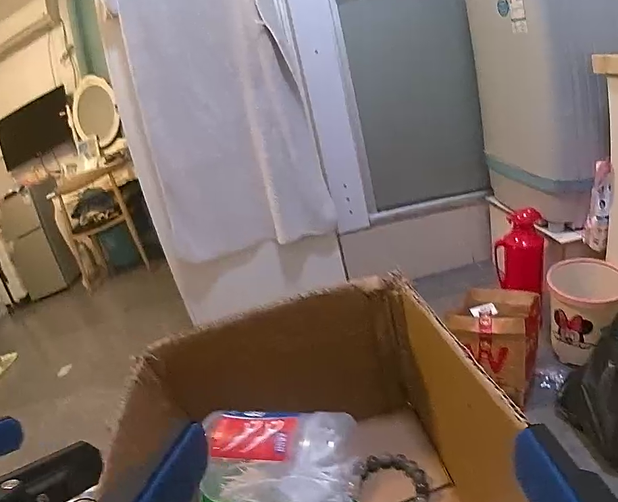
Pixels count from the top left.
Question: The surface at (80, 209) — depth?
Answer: 2.37 m

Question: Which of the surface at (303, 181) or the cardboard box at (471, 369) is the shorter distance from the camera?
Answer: the cardboard box at (471, 369)

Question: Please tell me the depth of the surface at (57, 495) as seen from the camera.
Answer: 0.11 m

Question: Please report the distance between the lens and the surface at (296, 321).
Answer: 0.33 m

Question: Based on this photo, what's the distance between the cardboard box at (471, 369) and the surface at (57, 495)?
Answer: 0.21 m

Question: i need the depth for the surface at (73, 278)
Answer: 2.85 m

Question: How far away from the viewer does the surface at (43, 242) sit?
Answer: 2.61 m

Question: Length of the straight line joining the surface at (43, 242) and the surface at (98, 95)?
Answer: 1.10 m

